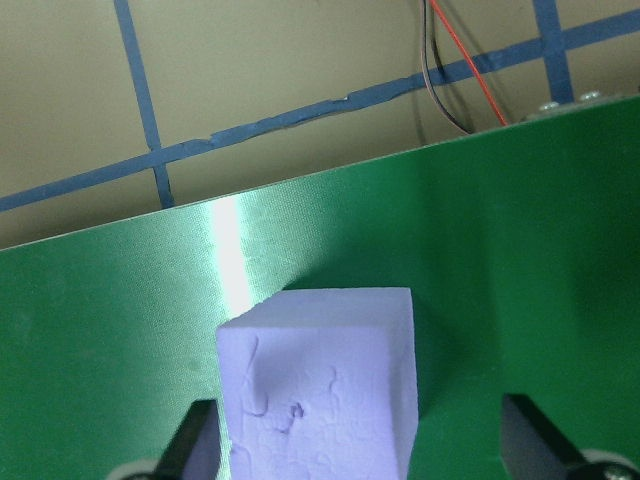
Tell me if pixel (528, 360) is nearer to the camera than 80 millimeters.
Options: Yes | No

No

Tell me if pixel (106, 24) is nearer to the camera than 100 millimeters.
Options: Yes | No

No

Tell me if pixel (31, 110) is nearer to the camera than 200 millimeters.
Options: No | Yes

No

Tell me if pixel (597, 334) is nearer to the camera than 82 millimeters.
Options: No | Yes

No

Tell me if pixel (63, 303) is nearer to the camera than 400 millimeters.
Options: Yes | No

Yes

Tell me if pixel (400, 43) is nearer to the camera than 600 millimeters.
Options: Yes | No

Yes

